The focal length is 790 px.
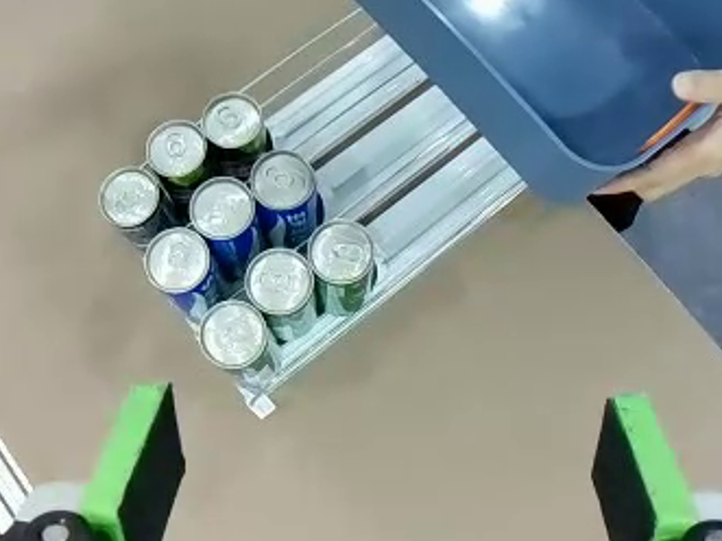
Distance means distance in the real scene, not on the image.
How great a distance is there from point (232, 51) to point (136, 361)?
332 millimetres

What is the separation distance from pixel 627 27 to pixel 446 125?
0.247 m

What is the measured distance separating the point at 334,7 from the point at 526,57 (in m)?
0.315

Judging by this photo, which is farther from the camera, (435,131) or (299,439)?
(435,131)

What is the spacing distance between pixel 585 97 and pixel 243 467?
0.431m

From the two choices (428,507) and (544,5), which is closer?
(544,5)

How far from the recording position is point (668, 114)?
52.5 centimetres

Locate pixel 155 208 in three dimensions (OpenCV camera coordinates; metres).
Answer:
(-0.166, -0.048, 0.622)

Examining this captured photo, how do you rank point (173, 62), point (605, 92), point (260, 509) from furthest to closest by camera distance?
1. point (173, 62)
2. point (260, 509)
3. point (605, 92)

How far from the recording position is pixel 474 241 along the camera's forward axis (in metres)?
0.743

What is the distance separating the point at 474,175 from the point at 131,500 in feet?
2.205

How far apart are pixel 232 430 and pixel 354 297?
17.4 centimetres

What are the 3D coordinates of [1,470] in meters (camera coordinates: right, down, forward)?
(-0.404, 0.233, 0.809)

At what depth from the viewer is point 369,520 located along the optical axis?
26.79 inches

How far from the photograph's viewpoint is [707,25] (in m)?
0.512

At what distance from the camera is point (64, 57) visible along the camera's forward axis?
2.595ft

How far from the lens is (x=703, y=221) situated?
169.6 centimetres

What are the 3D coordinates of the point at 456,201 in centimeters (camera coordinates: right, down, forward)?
(9.2, -6.6, 75.1)

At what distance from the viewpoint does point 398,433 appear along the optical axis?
69.9cm

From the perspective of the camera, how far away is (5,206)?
0.750 m

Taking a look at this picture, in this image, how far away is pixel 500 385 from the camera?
70.9 cm

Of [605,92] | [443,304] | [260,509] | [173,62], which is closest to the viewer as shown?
[605,92]
